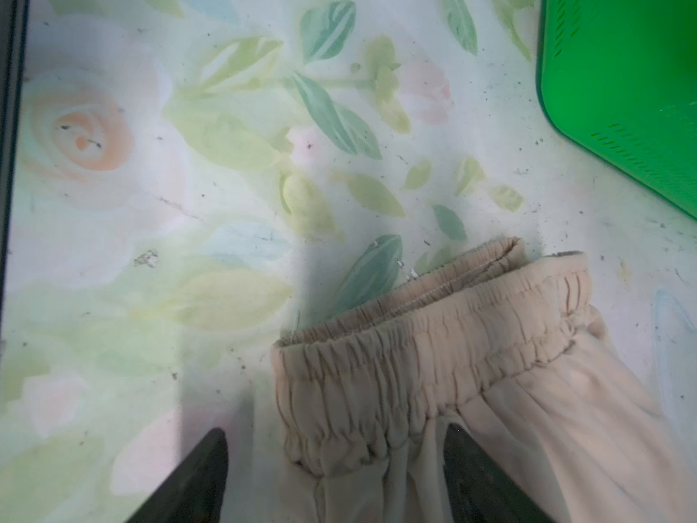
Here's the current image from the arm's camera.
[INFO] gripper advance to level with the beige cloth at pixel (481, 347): 6 cm
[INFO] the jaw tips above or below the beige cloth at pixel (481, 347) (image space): below
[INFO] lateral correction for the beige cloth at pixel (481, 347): right
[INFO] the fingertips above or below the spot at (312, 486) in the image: above
